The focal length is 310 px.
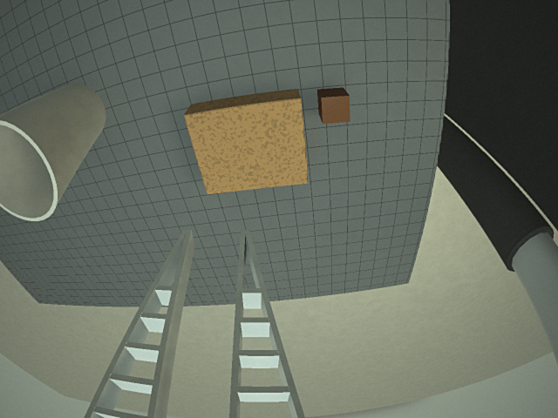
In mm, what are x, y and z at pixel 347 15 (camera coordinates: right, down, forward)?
(49, -136, 183)

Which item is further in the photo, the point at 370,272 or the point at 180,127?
the point at 370,272

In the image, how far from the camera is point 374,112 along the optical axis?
232mm

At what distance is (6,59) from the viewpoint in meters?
0.174

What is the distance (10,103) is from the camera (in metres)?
0.201

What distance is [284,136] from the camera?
218 mm

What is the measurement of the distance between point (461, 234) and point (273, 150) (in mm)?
1495

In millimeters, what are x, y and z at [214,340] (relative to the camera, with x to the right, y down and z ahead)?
(-446, 921, 1970)

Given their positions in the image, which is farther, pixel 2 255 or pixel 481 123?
pixel 481 123

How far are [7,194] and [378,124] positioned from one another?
0.297 metres

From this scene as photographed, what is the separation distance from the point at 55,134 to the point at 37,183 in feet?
0.216

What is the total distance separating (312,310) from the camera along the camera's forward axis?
172.7 centimetres

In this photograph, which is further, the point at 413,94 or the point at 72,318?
the point at 72,318

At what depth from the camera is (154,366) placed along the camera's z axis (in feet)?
7.713

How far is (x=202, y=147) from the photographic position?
22.1cm

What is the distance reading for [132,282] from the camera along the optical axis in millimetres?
365

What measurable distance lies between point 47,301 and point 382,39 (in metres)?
0.599
